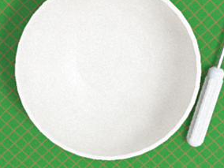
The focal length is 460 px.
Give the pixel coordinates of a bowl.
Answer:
(108,69)

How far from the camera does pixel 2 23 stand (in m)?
0.422

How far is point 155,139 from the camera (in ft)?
1.284

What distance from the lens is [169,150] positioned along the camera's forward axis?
1.477ft

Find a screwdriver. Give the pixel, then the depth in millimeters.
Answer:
(208, 97), 423 millimeters

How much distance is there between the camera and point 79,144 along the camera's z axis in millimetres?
401

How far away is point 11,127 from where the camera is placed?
0.446 m

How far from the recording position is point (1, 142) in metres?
0.449

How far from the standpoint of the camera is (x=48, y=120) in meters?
0.400
